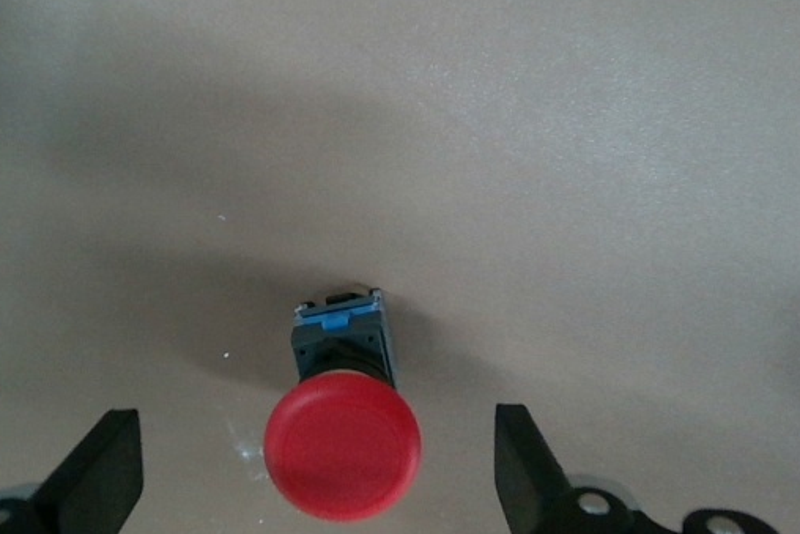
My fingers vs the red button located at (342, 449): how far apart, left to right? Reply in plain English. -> 0.6 cm to the right.
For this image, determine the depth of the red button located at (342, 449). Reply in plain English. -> Somewhere near 15.9 cm.
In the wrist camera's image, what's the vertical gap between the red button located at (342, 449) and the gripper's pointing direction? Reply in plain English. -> Looks like 0.5 cm down.
